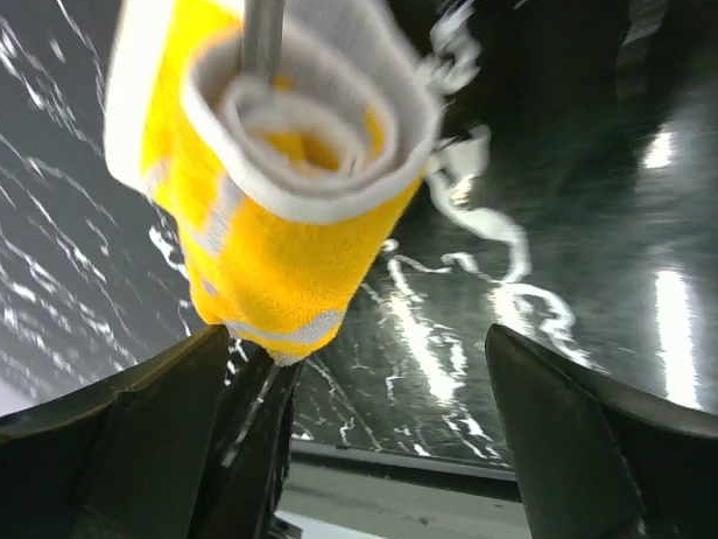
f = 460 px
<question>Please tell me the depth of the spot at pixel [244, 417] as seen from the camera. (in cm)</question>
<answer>17.2 centimetres.</answer>
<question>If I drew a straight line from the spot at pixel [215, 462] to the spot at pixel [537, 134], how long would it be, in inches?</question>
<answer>6.1 inches.</answer>
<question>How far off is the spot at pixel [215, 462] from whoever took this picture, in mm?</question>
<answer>161 millimetres.</answer>
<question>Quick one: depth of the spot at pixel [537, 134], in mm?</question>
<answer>138 millimetres.</answer>
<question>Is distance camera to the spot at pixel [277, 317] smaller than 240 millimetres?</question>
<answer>Yes.</answer>
